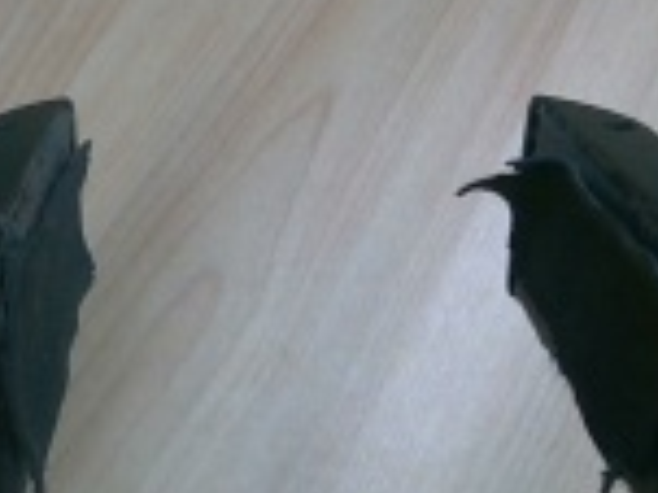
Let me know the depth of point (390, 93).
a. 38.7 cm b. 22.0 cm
b
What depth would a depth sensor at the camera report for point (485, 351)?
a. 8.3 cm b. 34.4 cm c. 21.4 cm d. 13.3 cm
c
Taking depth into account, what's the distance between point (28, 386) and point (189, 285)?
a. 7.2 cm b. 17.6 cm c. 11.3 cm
c
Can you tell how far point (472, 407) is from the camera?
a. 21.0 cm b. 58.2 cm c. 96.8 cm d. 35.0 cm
a
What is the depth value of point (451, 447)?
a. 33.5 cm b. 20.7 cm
b
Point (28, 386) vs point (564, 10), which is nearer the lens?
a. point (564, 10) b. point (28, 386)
b
